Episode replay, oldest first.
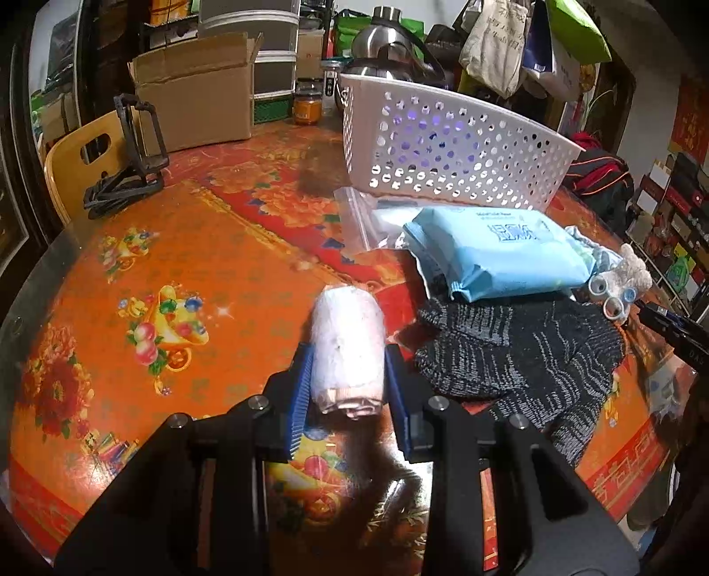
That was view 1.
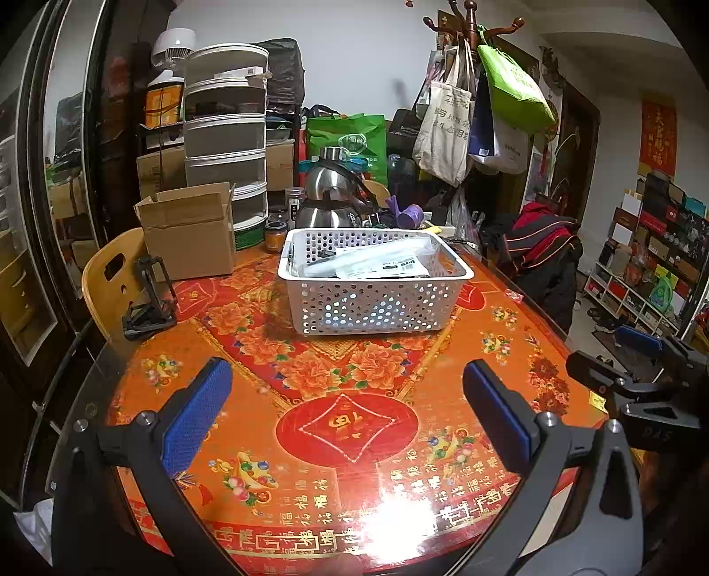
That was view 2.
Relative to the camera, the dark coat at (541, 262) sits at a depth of 77.0 cm.
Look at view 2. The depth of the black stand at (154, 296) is 38.8 cm.
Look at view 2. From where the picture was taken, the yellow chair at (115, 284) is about 51.0 cm away.
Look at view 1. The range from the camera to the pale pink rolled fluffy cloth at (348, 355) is 10.4 cm.
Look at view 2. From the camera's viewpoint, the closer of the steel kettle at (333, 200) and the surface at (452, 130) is the steel kettle at (333, 200).
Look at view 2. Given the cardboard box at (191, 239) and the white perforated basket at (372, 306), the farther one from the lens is the cardboard box.
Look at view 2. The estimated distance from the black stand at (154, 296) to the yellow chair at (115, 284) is 28.4 cm.
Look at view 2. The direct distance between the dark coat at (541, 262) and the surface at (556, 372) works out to 54.7 cm.
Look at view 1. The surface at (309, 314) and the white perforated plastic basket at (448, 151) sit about 19.8 cm from each other.
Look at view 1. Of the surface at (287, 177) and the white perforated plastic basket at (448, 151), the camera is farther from the surface at (287, 177).
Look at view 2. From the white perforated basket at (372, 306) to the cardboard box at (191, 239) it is 42.2 cm.
